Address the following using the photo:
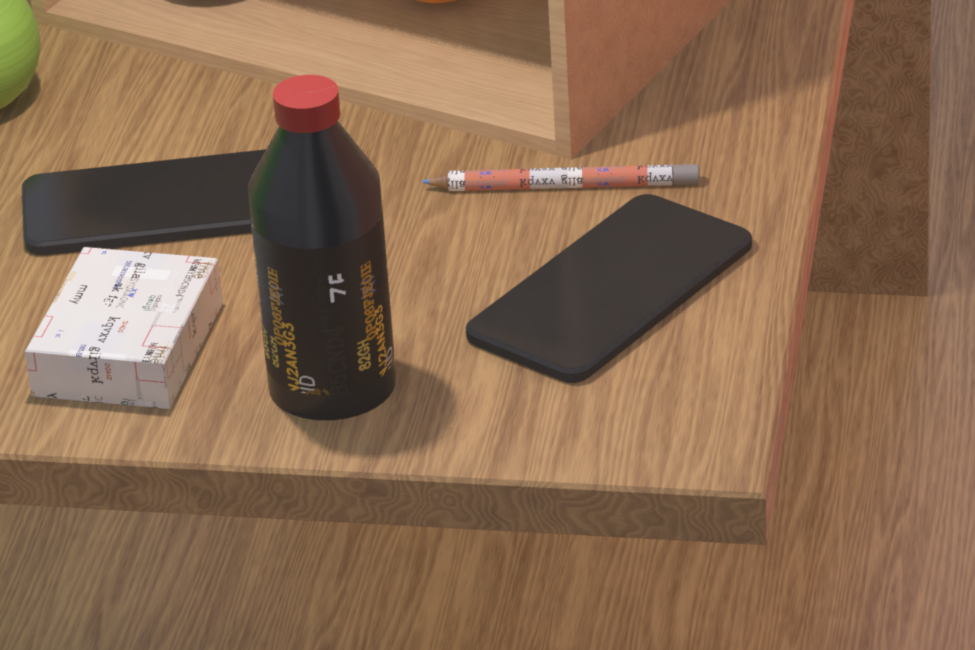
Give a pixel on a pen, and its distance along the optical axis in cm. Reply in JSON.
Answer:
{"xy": [567, 177], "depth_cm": 200.3}

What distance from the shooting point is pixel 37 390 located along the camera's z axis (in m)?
1.877

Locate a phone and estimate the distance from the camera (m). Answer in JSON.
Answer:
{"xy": [138, 203], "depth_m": 2.004}

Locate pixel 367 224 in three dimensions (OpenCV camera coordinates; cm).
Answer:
(-5.5, -4.6, 180.4)

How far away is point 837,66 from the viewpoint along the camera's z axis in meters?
2.105

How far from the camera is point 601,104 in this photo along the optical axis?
204.8cm

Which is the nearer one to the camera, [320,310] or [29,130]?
[320,310]

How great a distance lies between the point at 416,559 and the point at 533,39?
0.726 meters

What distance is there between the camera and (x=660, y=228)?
1959mm

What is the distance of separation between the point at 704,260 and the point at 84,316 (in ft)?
1.004

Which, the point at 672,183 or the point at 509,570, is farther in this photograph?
the point at 509,570

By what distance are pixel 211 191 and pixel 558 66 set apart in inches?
7.44

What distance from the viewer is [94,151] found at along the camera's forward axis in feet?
6.772

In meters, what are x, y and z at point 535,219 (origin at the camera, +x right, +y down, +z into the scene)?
(0.025, -0.053, 1.987)

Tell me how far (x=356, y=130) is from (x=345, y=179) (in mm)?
279

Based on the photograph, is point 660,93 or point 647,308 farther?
point 660,93

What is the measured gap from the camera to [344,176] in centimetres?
179.1

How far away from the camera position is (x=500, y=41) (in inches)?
83.43

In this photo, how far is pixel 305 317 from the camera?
1.819 metres
